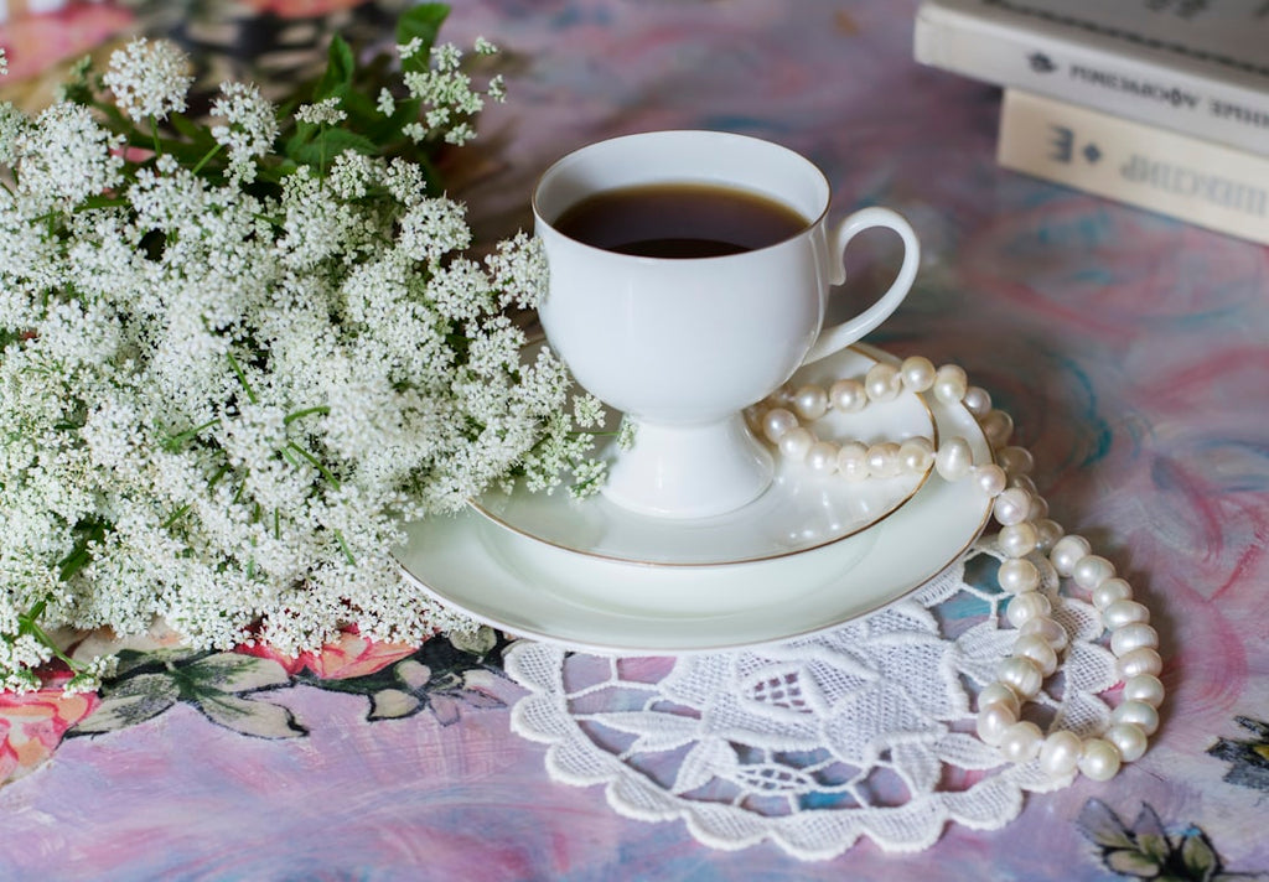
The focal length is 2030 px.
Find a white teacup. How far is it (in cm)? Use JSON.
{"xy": [697, 314], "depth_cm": 56.7}
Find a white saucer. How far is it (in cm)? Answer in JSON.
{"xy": [697, 592], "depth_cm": 57.7}
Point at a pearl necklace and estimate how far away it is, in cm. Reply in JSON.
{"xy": [1016, 566], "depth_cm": 58.3}
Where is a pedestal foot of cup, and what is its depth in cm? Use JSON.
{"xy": [689, 470], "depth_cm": 61.0}
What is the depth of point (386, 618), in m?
0.59
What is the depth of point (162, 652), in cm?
59.2
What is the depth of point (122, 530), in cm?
58.1
